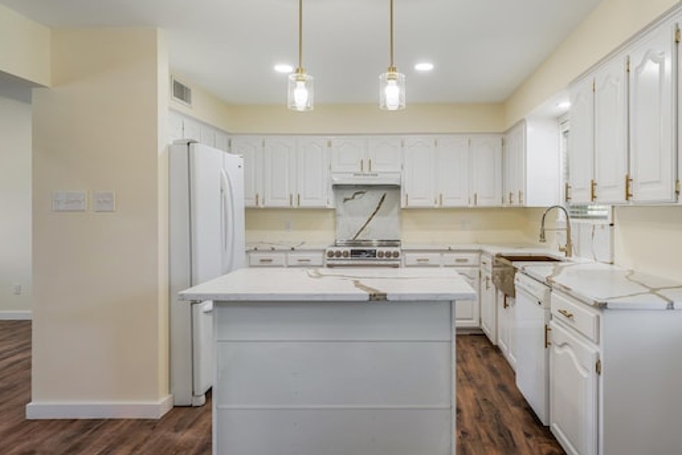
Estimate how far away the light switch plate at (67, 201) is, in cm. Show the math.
Opposite edges: (52, 201), (86, 201)
True size ≈ 23.2 cm
Apparent size = 86 - 52 = 34 px
Focal length ≈ 410 px
Distance from the camera = focal length * true size / apparent size = 410 * 23.2 / 34 = 279.8 cm
